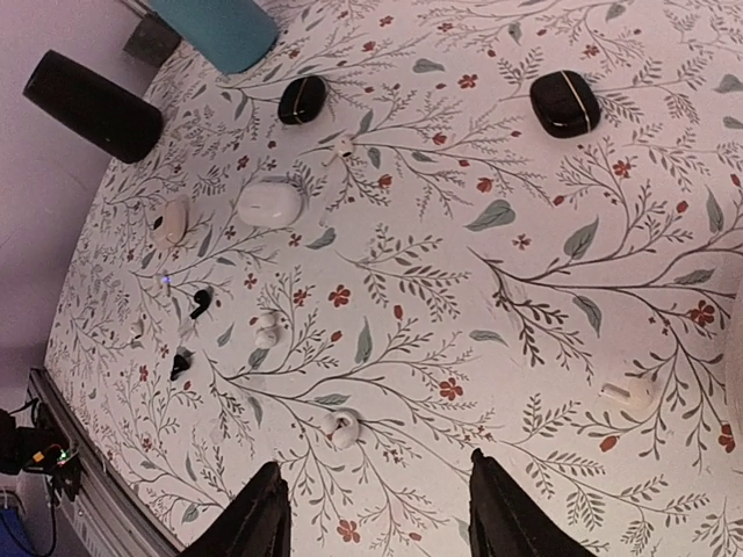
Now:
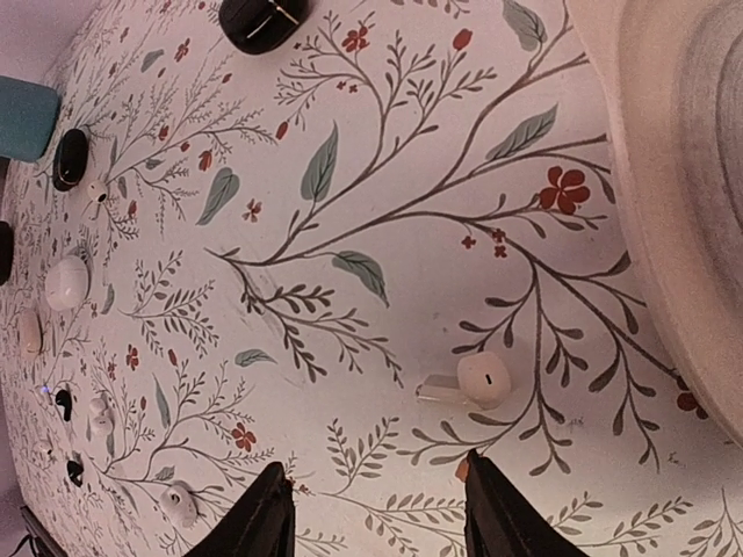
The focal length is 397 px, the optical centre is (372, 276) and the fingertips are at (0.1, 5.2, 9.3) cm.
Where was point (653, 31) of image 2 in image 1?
out of view
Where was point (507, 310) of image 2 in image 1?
[658, 362]
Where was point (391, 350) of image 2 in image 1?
[591, 362]
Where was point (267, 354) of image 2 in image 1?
[502, 338]
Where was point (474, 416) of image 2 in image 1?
[623, 413]
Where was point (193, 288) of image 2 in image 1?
[445, 270]
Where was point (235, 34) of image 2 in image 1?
[546, 114]
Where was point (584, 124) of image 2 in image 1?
[724, 285]
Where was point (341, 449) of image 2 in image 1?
[533, 414]
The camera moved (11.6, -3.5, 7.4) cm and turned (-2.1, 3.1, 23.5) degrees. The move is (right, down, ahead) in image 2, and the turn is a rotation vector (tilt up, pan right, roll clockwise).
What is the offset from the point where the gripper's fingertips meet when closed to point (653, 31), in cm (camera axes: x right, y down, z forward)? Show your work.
Same point in image 1: out of view, so can't triangulate
Depth by eye ≈ 8.4 cm
Right of the camera ≈ 8.6 cm
Down from the camera ≈ -7.5 cm
From the fingertips = (right, down, depth) - fingertips = (8.6, -7.5, 8.4) - (0.1, 5.2, 9.3) = (8.5, -12.7, -0.9) cm
Would closing now pinch that exact spot? no
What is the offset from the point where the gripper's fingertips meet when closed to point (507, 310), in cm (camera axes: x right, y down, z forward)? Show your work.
Same point in image 1: (658, 362)
Lens distortion: too large to triangulate
Depth by eye ≈ 11.6 cm
Right of the camera ≈ 4.1 cm
Down from the camera ≈ 1.0 cm
From the fingertips = (right, down, depth) - fingertips = (4.1, 1.0, 11.6) - (0.1, 5.2, 9.3) = (4.0, -4.2, 2.3) cm
Would closing now pinch that exact spot? no
